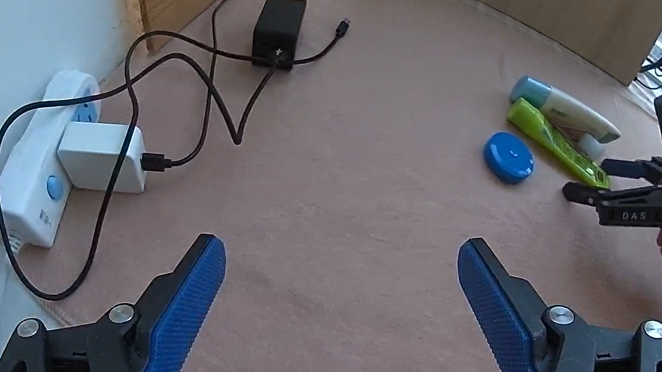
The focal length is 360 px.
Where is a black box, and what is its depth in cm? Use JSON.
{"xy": [280, 32], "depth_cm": 28.7}
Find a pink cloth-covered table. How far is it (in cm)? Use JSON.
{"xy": [340, 210], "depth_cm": 24.6}
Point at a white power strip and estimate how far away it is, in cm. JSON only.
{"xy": [40, 163], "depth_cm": 16.0}
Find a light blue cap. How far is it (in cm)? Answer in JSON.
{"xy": [531, 91], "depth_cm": 33.8}
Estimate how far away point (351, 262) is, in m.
0.224
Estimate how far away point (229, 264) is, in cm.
20.5
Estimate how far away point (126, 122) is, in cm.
24.6
